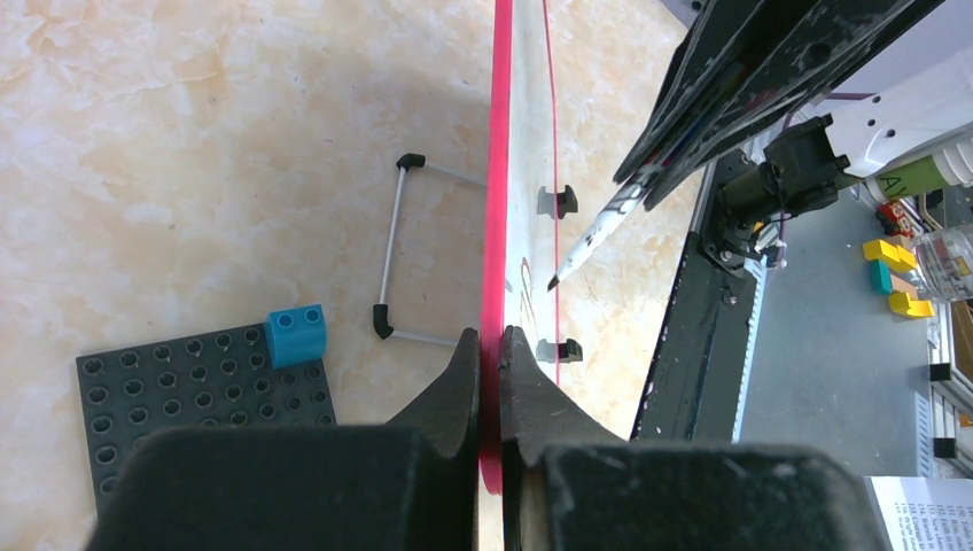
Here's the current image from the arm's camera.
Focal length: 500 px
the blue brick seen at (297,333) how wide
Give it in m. 0.034
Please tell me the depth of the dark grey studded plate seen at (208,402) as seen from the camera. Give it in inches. 11.5
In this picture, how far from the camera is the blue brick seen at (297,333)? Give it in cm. 29.9
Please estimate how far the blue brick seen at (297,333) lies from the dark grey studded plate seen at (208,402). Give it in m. 0.065
